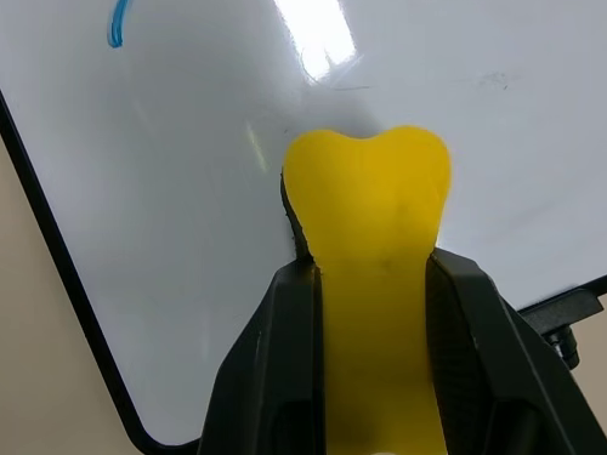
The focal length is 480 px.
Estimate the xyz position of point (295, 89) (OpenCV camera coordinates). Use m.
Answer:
(-0.002, -0.038, 0.131)

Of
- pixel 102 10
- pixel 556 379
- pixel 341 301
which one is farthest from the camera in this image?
pixel 102 10

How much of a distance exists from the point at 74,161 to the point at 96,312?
4.2 cm

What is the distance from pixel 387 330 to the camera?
3.47 inches

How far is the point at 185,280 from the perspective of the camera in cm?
13.4

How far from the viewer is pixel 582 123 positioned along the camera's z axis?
0.430 feet

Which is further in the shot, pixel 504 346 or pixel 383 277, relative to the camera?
pixel 383 277

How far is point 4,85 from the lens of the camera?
0.425 feet

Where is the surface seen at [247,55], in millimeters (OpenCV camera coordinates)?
(-15, -47, 130)

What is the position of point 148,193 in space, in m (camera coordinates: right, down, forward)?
(-0.042, -0.009, 0.132)

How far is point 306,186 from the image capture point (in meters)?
0.089

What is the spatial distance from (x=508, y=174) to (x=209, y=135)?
0.084m

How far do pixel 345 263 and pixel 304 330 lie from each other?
22 mm

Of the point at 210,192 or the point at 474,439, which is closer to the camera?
the point at 474,439

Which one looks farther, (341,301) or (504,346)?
(341,301)

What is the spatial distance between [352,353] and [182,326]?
0.211ft

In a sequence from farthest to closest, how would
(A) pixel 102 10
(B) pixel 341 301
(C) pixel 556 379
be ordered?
1. (A) pixel 102 10
2. (B) pixel 341 301
3. (C) pixel 556 379

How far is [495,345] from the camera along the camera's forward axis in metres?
0.065

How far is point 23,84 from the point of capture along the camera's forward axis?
0.130 metres

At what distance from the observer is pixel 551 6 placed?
0.129 m

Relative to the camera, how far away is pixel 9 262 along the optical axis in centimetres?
13.0

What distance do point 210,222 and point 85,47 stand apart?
5.7 cm

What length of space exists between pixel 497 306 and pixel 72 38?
0.124 meters
